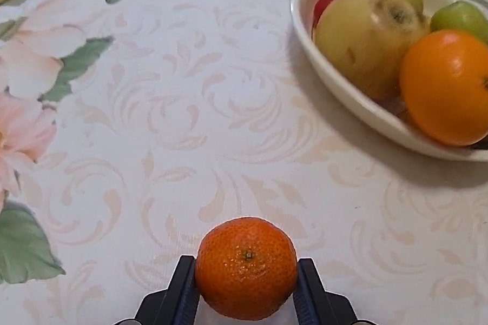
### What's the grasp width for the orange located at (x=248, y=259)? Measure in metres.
0.032

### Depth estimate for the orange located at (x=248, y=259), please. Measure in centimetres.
10.0

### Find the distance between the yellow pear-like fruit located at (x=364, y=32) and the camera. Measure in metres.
0.156

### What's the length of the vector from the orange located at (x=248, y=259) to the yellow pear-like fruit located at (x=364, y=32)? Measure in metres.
0.132

